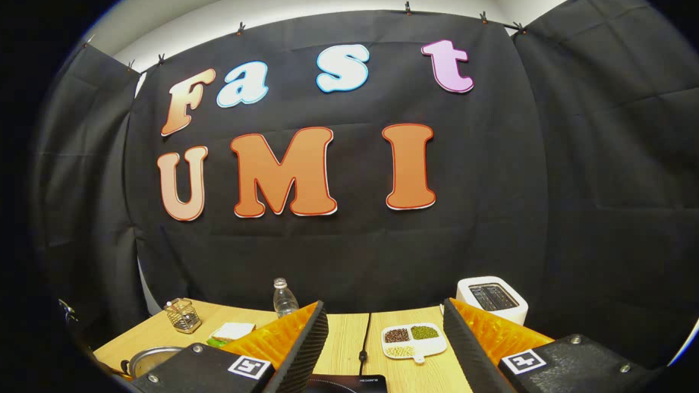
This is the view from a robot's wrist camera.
Is the surface at (243, 190) farther from the camera than the surface at (366, 372), or is it the other way around?
1) the surface at (243, 190)
2) the surface at (366, 372)
-> 1
hey which is further back, the surface at (439, 334) or the surface at (338, 330)
1) the surface at (439, 334)
2) the surface at (338, 330)
-> 2
Distance of the surface at (551, 187) from the lens?
1) 1.502 m
2) 0.146 m
3) 0.318 m
4) 0.691 m
-> 4
